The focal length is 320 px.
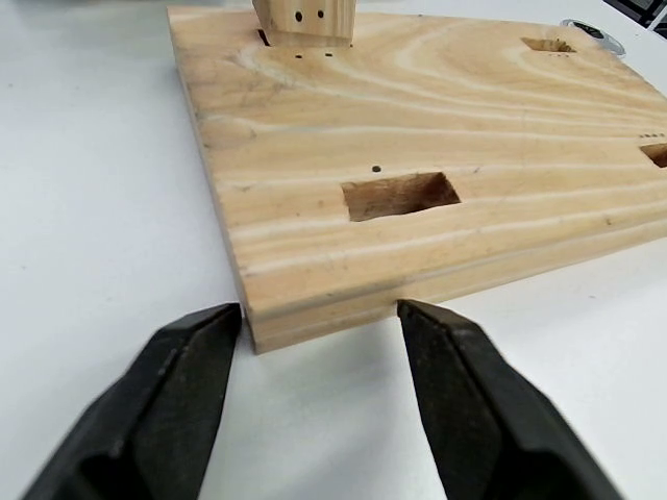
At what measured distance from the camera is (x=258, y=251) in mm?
85

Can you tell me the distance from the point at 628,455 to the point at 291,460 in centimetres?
11.0

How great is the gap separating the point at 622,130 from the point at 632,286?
76 mm

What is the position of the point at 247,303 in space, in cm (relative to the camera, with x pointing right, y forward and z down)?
(-2.1, 8.0, 0.7)

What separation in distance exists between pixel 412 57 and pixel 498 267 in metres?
0.109

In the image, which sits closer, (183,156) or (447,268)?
(447,268)

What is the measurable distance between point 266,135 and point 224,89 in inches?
1.13

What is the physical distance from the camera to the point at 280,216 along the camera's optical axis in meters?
0.091

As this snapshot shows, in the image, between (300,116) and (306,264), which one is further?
(300,116)

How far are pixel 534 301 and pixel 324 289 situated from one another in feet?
0.318

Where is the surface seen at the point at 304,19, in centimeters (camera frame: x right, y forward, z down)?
(-1.0, 13.7, -11.1)

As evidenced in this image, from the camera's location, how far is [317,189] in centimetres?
9.9

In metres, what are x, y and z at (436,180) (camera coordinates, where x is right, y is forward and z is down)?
(0.039, 0.116, -0.035)

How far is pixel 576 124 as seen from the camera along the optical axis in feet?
0.480

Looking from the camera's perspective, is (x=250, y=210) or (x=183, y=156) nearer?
(x=250, y=210)

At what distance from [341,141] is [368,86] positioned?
0.040 metres

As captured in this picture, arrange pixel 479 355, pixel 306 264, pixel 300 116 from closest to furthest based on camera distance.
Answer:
pixel 479 355
pixel 306 264
pixel 300 116

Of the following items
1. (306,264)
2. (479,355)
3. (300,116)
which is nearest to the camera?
(479,355)

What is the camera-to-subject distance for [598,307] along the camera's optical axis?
133 mm

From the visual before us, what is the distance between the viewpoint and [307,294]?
0.083m

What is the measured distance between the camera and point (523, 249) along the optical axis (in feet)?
0.351

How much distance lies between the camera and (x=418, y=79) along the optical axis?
14.2 cm

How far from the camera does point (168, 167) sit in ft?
0.437
